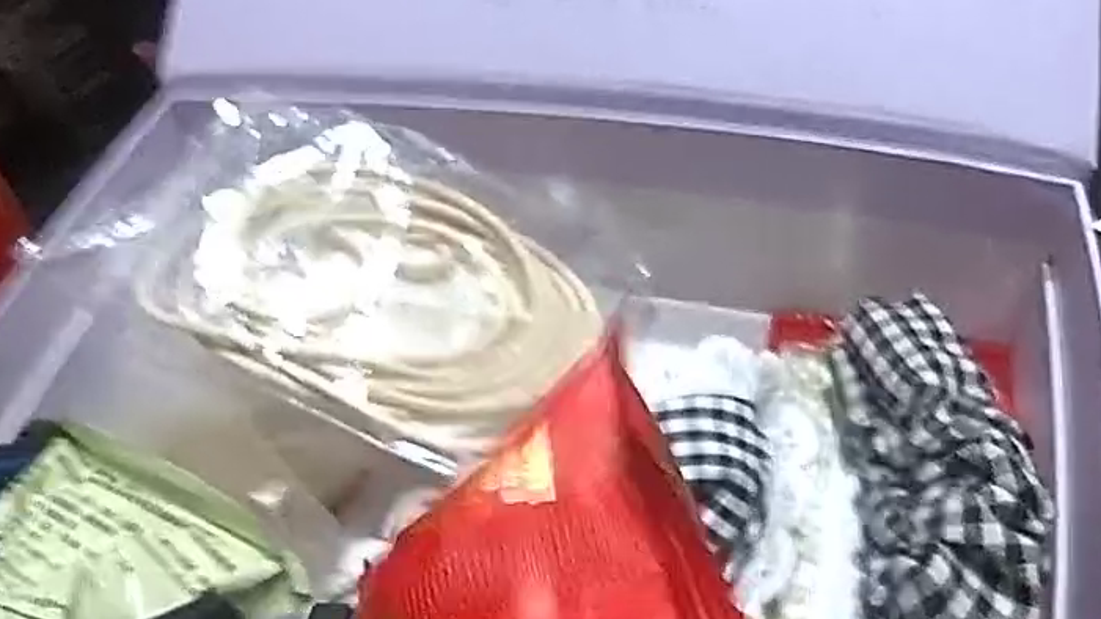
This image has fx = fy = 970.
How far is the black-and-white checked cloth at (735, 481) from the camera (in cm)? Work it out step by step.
True size ≈ 2.3 cm
Edges: (696, 394), (758, 532)
Size in pixels = √((758 - 696)² + (532 - 394)²) = 151 px
Distance from the camera = focal length · true size / size in pixels = 970 · 2.3 / 151 = 14.8 cm
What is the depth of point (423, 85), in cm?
21.1
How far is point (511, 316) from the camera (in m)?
0.186
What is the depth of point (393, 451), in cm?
16.9
